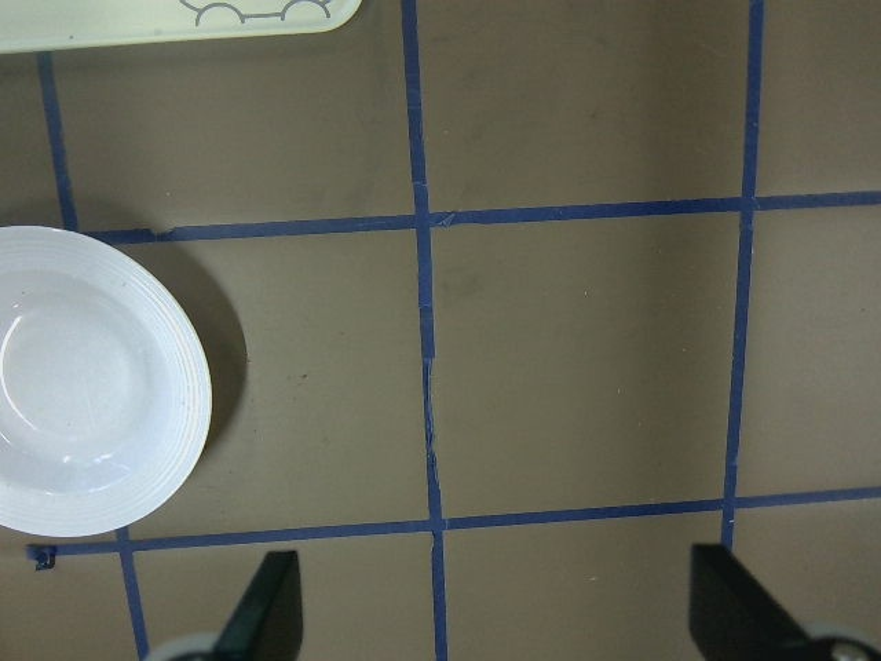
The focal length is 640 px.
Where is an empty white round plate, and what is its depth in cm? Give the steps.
Location: (95, 400)
Endpoints: (105, 244), (105, 532)
Apparent size = 532 − 244 = 288 px
Real size ≈ 21.2 cm
Depth = focal length × real size ÷ apparent size = 640 × 21.2 ÷ 288 = 47.1 cm
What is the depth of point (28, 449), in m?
0.467
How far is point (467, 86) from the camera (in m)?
0.438
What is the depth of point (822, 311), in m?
0.488
